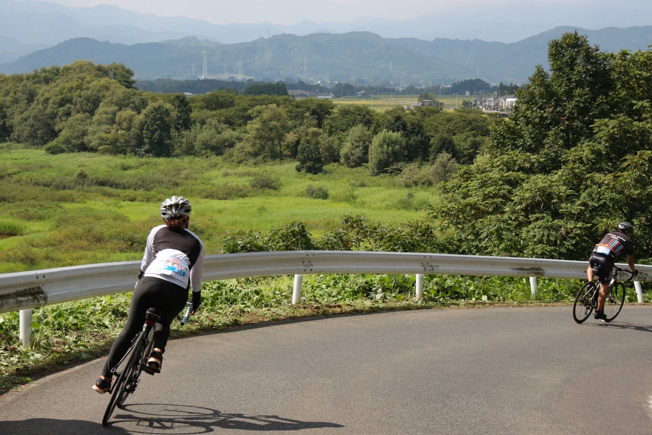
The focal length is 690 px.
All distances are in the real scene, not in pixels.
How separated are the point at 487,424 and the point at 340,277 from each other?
7.15 m

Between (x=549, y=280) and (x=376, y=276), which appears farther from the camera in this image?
(x=549, y=280)

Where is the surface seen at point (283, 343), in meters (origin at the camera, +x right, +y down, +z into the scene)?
(-0.49, 1.47, 8.11)

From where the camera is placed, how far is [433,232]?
23580mm

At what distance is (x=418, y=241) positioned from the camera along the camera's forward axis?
21193mm

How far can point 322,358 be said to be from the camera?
296 inches

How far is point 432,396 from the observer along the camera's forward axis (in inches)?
249

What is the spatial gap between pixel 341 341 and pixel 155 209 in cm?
7091

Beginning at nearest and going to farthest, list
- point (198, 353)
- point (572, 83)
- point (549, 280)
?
point (198, 353) < point (549, 280) < point (572, 83)

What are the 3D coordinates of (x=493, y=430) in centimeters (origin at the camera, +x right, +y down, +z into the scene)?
(131, 167, 545)

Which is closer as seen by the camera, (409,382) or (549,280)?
(409,382)

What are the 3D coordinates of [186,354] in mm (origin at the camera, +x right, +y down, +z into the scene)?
(-1463, 1434, 7286)

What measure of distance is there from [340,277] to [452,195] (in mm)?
17374

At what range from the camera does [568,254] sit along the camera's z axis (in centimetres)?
2533

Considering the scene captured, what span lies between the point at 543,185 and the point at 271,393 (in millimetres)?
20888

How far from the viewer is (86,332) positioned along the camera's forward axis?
7.77 meters

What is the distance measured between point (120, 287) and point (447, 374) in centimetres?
384

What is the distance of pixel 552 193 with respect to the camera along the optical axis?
82.5 feet

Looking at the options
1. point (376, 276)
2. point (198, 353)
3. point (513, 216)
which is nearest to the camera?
point (198, 353)

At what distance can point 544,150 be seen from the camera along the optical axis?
1212 inches

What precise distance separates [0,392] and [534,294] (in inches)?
438

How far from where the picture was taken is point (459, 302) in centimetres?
1249

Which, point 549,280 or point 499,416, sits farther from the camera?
point 549,280
